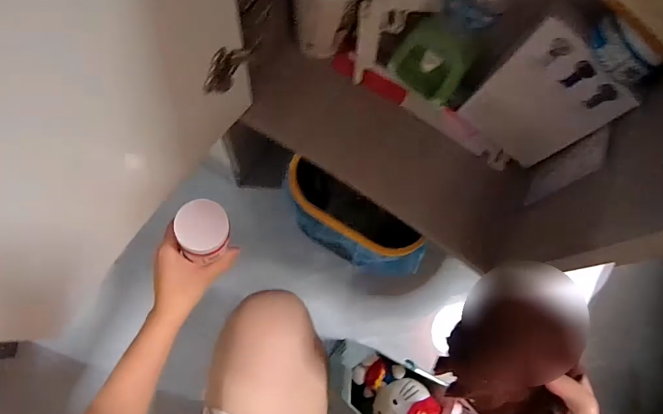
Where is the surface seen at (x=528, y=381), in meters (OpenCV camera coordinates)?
(0.158, 0.126, 0.265)

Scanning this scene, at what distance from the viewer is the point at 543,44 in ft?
0.978

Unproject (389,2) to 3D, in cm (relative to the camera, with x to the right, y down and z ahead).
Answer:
(6.2, -20.2, 35.7)

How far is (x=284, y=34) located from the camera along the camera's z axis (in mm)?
459

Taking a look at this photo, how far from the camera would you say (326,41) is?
42.6 cm

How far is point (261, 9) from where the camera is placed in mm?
353

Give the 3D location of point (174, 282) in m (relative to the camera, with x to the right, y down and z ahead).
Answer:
(-0.169, 0.079, 0.404)

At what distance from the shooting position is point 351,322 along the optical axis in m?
0.722

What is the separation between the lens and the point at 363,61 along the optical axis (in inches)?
17.00

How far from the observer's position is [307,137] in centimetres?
45.4

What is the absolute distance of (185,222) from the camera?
38.6 cm

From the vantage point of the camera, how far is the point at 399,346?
72.9cm
